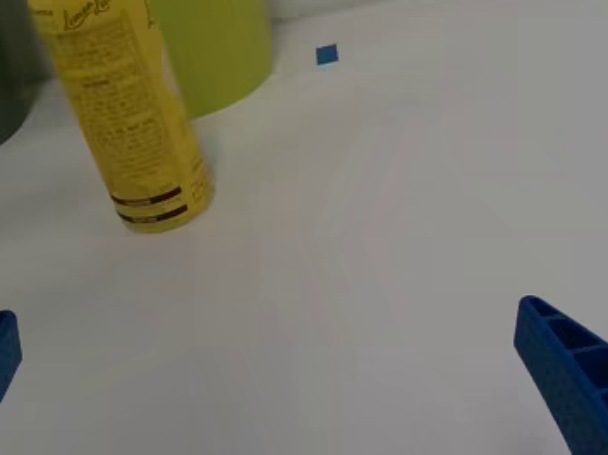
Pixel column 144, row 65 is 4.2 inches above the table.
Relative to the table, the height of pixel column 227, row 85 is 0.6 inches.
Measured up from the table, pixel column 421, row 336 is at 0.0 inches.
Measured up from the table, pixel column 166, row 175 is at 1.5 inches.
